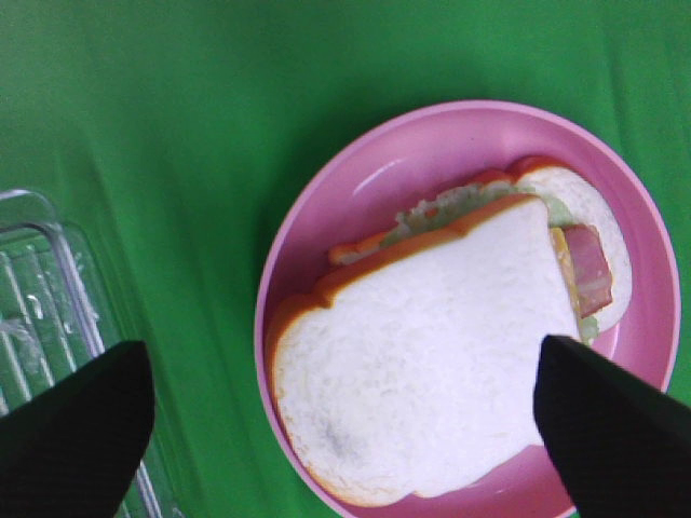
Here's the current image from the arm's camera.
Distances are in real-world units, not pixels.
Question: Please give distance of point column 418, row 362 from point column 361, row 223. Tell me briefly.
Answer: Around 69 millimetres, point to point.

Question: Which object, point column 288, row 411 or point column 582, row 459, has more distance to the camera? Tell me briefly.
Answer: My answer is point column 288, row 411.

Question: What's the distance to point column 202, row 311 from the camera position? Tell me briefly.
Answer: Depth: 251 millimetres.

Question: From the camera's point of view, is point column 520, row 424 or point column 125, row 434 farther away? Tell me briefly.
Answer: Point column 520, row 424 is farther.

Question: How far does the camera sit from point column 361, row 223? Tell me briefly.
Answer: That's 252 millimetres.

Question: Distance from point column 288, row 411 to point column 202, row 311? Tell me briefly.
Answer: Best guess: 65 millimetres.

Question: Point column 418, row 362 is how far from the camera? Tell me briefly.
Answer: 222 millimetres or so.

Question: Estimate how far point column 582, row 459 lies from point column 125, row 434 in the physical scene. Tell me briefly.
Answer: Looks like 89 millimetres.

